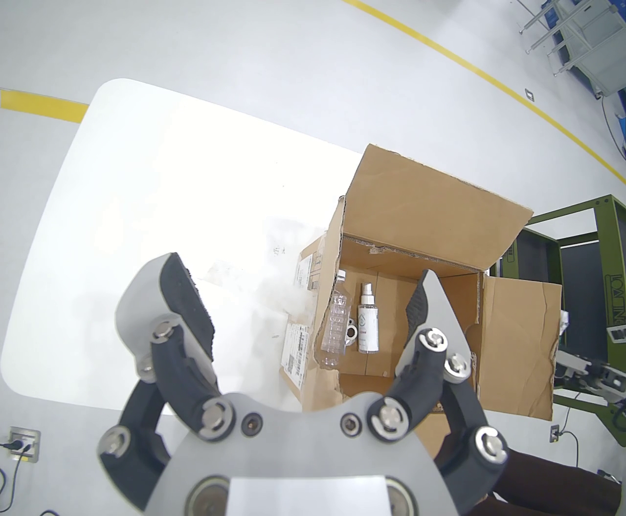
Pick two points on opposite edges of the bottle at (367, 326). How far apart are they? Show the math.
Real size ≈ 13.5 cm
Edges: (367, 283), (368, 353)
Size in pixels = √((368 - 367)² + (353 - 283)²) = 70 px
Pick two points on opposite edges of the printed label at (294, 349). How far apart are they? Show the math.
Real size ≈ 8.5 cm
Edges: (291, 380), (297, 324)
Size in pixels = √((297 - 291)² + (380 - 324)²) = 56 px
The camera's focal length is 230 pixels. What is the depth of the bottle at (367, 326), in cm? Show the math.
Depth = focal length · real size / size in pixels = 230 · 13.5 / 70 = 44.4 cm
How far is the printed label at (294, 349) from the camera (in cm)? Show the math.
Depth = focal length · real size / size in pixels = 230 · 8.5 / 56 = 34.9 cm
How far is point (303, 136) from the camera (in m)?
0.53
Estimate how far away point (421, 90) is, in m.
1.55
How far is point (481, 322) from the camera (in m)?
0.39
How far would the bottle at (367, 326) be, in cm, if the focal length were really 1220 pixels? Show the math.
Depth = focal length · real size / size in pixels = 1220 · 13.5 / 70 = 235.3 cm
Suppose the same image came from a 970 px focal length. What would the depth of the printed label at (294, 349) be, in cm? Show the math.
Depth = focal length · real size / size in pixels = 970 · 8.5 / 56 = 147.2 cm
